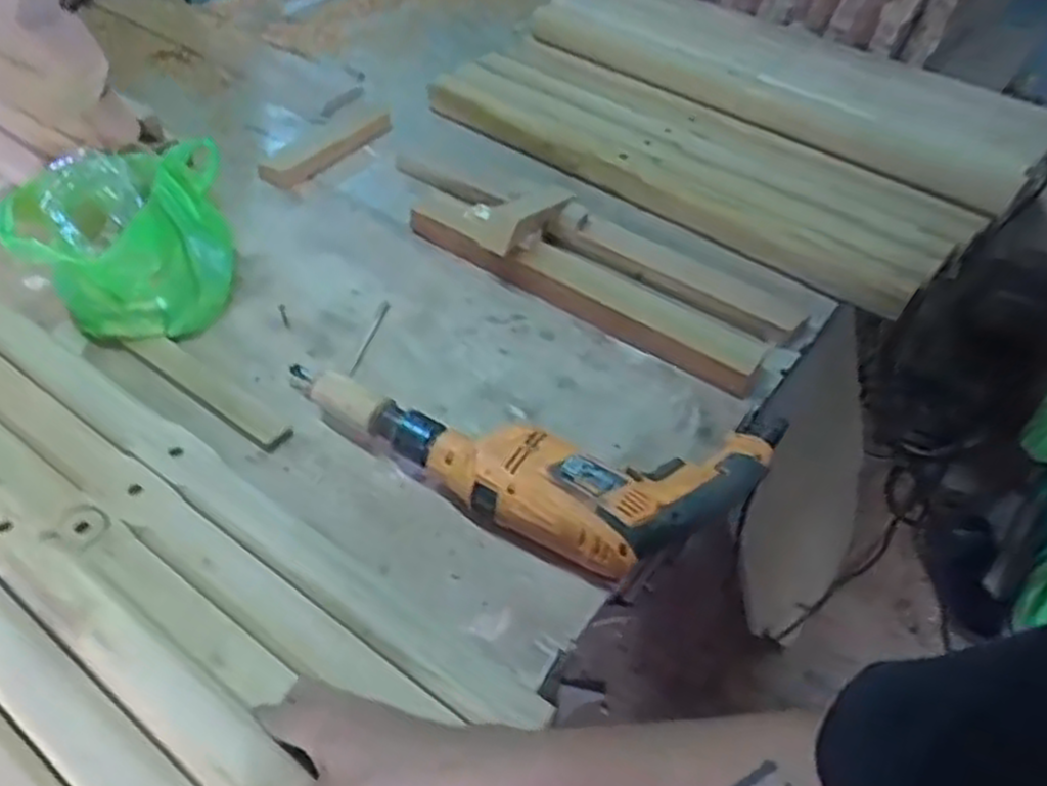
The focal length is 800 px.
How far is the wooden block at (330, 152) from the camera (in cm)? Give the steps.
Edges: (267, 182), (387, 109)
Real size ~ 18.4 cm
Size in the image = sqrt((387 - 267)**2 + (182 - 109)**2) = 140 px
Depth = focal length * real size / size in the image = 800 * 18.4 / 140 = 105.1 cm
